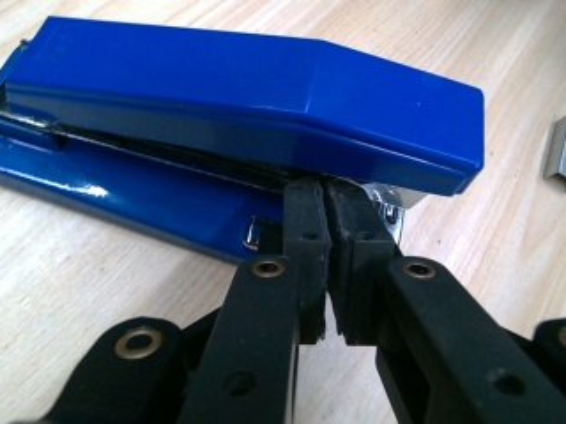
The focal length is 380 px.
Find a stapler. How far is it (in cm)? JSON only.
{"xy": [156, 124], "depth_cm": 8.6}
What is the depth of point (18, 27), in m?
0.13
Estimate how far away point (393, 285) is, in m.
0.07
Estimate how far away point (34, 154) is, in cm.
11.1
